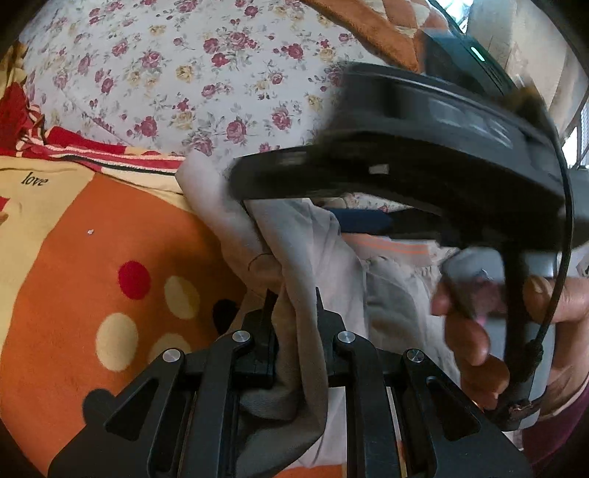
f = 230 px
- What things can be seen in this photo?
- There is a grey cloth, an orange blanket with spots, a white fabric with pink flowers, black gripper parts, and a hand holding a device.
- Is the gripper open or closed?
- The gripper looks open, with a gap between its two black fingers.
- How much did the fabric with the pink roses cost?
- I can't tell what it cost from a photo.
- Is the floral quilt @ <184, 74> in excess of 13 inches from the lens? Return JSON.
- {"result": false}
